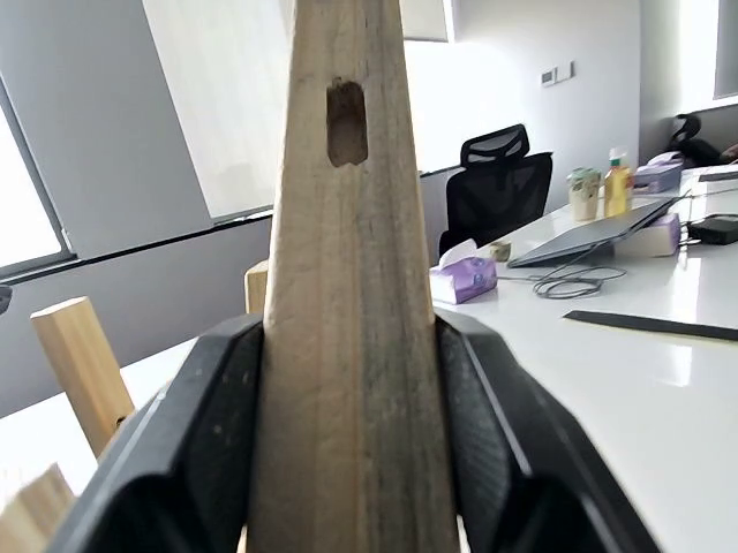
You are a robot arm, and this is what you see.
Operator: Tell which is farther away: pixel (573, 290) or pixel (36, 142).
Robot: pixel (36, 142)
Operator: How much distance separates the camera from pixel (416, 290), in centimeters? Digits only.
Robot: 8.5
Operator: Assess if pixel (218, 145) is at a larger distance from the camera than pixel (401, 440). (yes/no)
Robot: Yes.
Operator: From where this photo was taken, how far away is pixel (305, 317), in centimeters? Digits only.
Robot: 8.2
